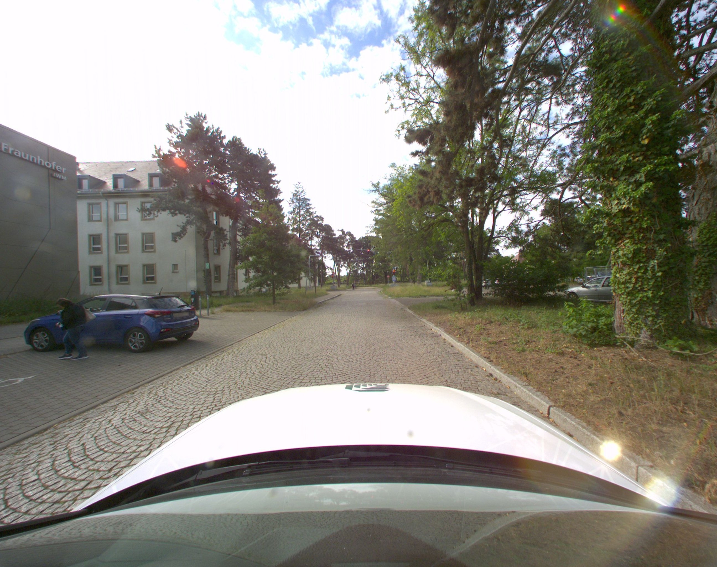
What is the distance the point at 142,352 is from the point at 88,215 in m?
34.9

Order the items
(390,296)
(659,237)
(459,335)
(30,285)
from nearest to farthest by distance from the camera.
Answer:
1. (659,237)
2. (459,335)
3. (30,285)
4. (390,296)

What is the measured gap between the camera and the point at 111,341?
6.89m

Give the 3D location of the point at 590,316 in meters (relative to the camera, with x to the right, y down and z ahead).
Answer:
(4.04, 0.60, 4.78)

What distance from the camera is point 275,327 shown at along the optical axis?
10.4m

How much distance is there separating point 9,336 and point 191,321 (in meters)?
6.51

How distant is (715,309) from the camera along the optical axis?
190 inches

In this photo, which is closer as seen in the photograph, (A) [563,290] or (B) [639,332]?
(B) [639,332]

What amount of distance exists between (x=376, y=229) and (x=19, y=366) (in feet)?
41.8

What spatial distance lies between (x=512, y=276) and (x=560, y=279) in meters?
2.77

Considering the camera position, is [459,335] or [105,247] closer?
[459,335]

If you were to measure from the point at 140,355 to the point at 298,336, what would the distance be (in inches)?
149

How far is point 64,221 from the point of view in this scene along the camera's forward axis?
55.1ft

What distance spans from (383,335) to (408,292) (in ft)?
65.9

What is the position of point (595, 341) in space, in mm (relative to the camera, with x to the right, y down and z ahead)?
(4018, 1012, 4650)

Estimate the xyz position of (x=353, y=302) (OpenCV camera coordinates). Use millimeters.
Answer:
(-797, 1575, 21168)

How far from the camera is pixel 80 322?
20.5 ft

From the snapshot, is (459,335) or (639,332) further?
(459,335)

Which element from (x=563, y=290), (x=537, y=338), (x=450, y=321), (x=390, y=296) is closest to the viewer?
(x=537, y=338)

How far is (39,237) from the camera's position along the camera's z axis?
15.6m

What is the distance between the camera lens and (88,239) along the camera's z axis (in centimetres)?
2965

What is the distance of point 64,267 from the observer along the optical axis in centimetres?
1674

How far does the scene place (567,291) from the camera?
11779 millimetres
